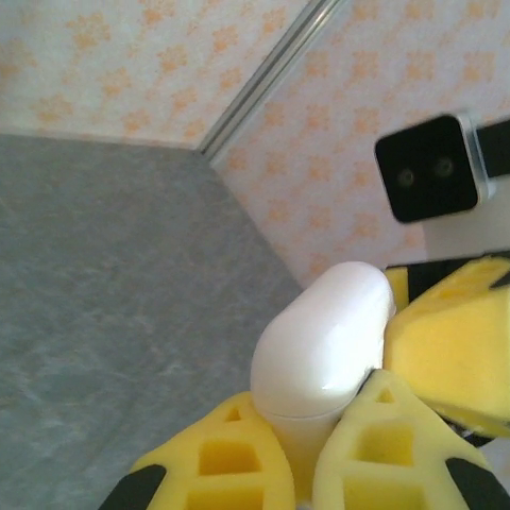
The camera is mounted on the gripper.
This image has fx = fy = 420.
The width of the white case is 2.2 centimetres.
